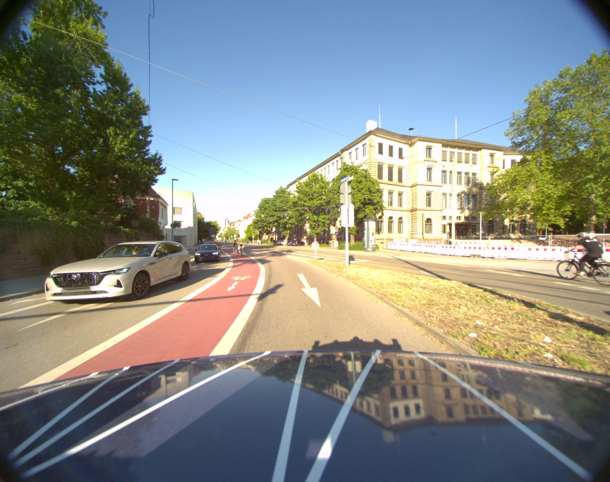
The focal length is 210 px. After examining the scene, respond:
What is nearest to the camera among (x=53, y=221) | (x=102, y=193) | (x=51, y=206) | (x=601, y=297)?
(x=601, y=297)

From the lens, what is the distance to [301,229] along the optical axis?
6343cm

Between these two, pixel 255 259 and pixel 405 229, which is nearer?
pixel 255 259

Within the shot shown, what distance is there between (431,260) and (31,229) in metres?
23.7

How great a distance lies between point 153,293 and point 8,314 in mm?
3054

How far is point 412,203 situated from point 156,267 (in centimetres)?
4127

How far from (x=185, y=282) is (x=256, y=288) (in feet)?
11.2

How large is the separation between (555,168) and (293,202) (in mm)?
35111

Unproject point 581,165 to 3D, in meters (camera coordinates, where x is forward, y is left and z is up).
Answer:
(22.37, -28.79, 8.13)

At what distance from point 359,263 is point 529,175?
25.2 meters

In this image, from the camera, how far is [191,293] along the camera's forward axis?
23.8ft

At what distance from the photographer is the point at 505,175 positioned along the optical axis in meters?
25.6

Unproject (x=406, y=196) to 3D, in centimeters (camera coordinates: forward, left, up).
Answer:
(3926, -1830, 861)

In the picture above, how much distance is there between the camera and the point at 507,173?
25186 mm

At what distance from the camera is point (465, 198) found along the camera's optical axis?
1649 inches

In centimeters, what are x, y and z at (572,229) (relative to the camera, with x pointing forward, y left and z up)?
(5526, -6878, 364)

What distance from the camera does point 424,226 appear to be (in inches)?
1508

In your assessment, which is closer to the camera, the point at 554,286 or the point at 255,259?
the point at 554,286

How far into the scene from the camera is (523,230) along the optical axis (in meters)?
46.0

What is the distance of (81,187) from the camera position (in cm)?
1718

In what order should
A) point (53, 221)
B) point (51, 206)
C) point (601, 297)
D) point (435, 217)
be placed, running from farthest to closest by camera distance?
point (435, 217)
point (51, 206)
point (53, 221)
point (601, 297)

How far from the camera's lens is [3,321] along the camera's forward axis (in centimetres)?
506

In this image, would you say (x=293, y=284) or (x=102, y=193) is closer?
(x=293, y=284)
